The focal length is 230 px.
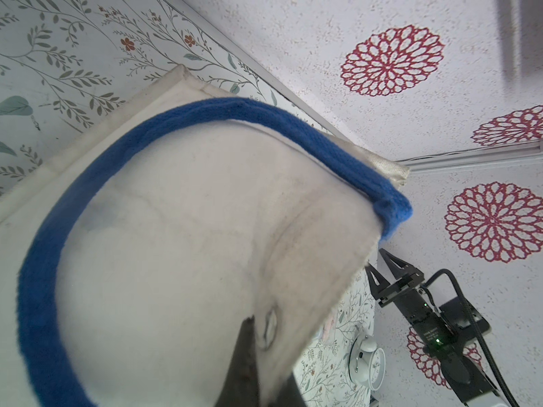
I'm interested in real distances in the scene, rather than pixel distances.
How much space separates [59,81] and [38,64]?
0.067 ft

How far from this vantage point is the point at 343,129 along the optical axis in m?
0.657

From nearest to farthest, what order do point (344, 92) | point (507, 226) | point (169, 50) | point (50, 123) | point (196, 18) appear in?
point (50, 123), point (169, 50), point (196, 18), point (344, 92), point (507, 226)

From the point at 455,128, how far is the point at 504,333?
1.631 ft

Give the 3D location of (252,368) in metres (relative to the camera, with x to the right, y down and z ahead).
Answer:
(-0.006, 0.046, 0.068)

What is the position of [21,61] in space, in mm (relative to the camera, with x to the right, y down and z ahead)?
(-253, -135, 217)

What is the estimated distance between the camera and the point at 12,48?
213 mm

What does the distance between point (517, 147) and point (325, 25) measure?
24.56 inches

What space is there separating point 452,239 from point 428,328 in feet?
1.142

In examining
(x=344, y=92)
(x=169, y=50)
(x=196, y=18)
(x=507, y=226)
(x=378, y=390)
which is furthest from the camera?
(x=378, y=390)

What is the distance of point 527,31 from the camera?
0.350m

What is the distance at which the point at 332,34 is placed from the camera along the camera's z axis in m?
0.385

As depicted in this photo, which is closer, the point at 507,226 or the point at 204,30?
the point at 204,30

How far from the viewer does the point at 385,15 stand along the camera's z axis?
0.345 meters

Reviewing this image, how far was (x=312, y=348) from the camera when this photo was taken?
535mm

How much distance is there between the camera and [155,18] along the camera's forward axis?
0.301 metres

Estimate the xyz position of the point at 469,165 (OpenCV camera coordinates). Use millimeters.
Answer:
(588, -108, 701)

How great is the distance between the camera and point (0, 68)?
0.209 m

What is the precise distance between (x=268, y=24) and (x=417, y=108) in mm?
393

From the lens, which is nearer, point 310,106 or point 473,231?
point 310,106

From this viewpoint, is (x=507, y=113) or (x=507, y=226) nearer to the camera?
(x=507, y=113)

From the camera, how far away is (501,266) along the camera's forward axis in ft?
2.045

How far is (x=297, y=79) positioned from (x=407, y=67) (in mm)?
209
